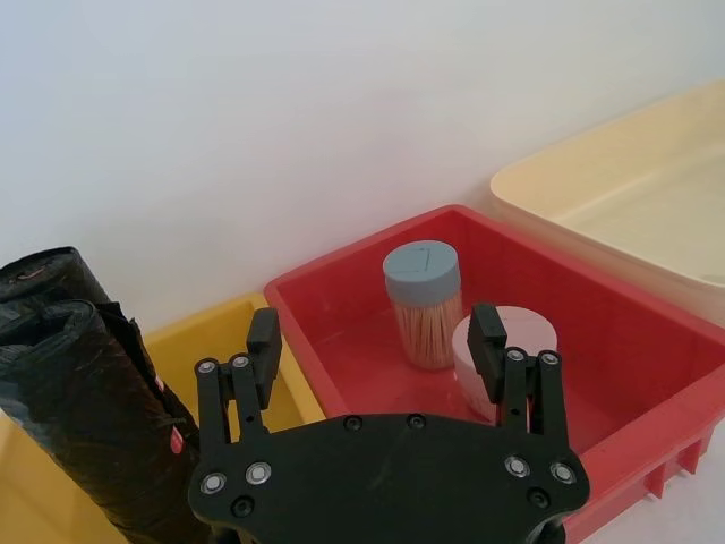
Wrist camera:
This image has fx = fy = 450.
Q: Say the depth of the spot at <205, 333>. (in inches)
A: 12.8
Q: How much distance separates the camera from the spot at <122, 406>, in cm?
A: 17.6
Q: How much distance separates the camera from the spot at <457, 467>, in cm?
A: 10.2
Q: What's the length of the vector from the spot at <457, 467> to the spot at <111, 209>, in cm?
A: 27.4
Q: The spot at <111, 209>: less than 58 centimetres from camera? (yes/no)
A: yes
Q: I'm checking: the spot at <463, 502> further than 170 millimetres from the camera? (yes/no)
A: no
